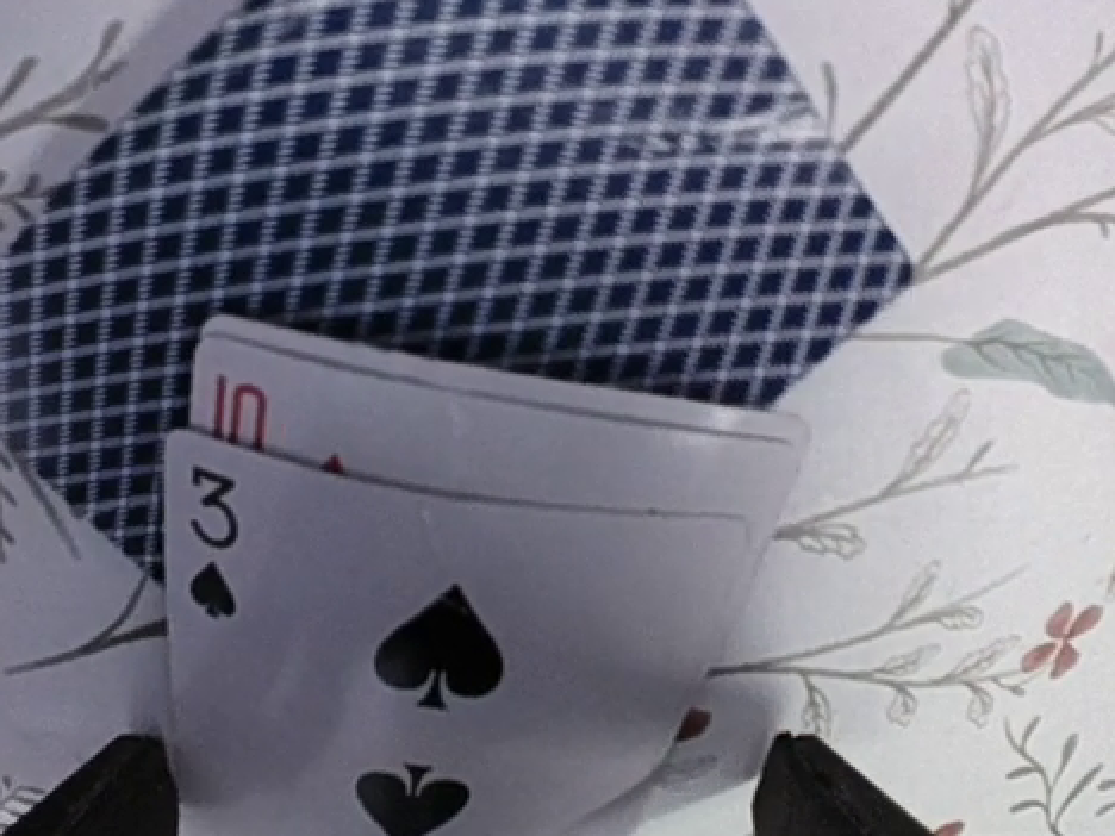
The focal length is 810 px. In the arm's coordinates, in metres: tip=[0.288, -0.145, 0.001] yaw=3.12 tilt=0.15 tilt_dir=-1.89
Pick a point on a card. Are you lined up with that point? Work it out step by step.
Card: pixel (432, 689)
Spot straight below the gripper: (467, 786)
Offset right in the picture ≈ -0.004 m
Offset up in the picture ≈ 0.022 m
Picture right, in the arm's axes = (cos(yaw), sin(yaw)) = (cos(3.12), sin(3.12)) = (-1.000, 0.022)
Picture up, in the arm's axes = (-sin(yaw), cos(yaw)) = (-0.022, -1.000)
Move = offset right × picture right + offset up × picture up = -0.004 × (-1.000, 0.022) + 0.022 × (-0.022, -1.000) = (0.004, -0.022) m
New position = tip + move = (0.288, -0.145) + (0.004, -0.022) = (0.292, -0.167) m
Distance to move = √(0.004² + (-0.022)²) = 0.022 m
Lined up (within 0.02 m)? 0.022 ≥ 0.02, so no
